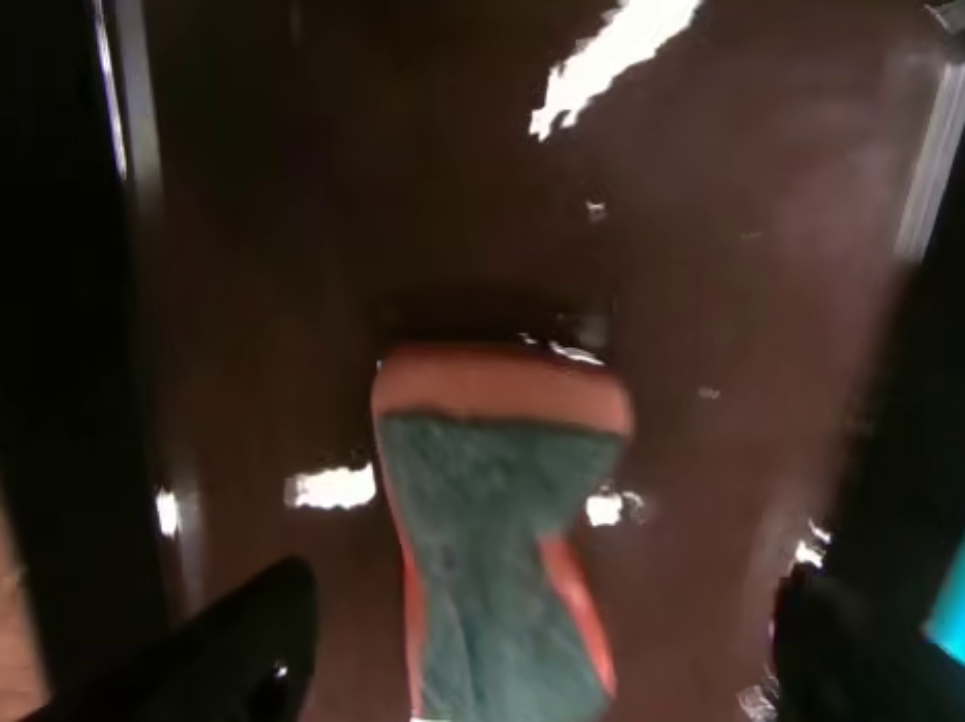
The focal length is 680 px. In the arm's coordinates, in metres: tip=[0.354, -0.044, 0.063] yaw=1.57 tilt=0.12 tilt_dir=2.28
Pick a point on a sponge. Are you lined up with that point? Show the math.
Sponge: pixel (495, 507)
Spot straight below the gripper: (525, 443)
Error right in the image ≈ -0.007 m
Error up in the image ≈ -0.015 m
Image right, in the arm's axes = (cos(yaw), sin(yaw)) = (cos(1.57), sin(1.57)) = (0.001, 1.000)
Image up, in the arm's axes = (-sin(yaw), cos(yaw)) = (-1.000, 0.001)
Move = error right × image right + error up × image up = -0.007 × (0.001, 1.000) + (-0.015) × (-1.000, 0.001) = (0.015, -0.007) m
Goal = tip + move = (0.354, -0.044) + (0.015, -0.007) = (0.369, -0.051) m
Distance to move = √(0.015² + (-0.007)²) = 0.017 m
Lined up (within 0.02 m)? 0.017 < 0.02, so yes
